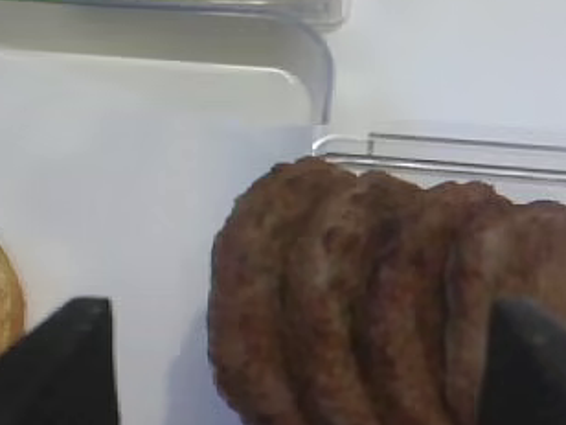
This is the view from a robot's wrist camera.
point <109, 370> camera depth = 11.9 cm
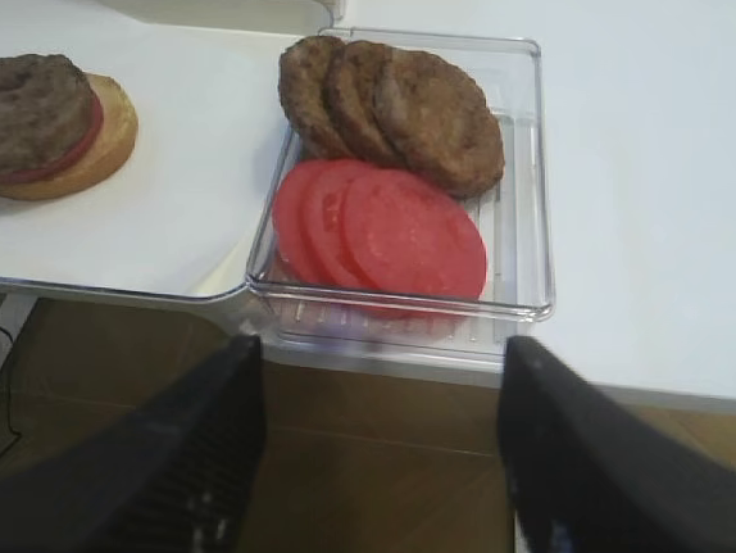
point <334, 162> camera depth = 31.3 cm
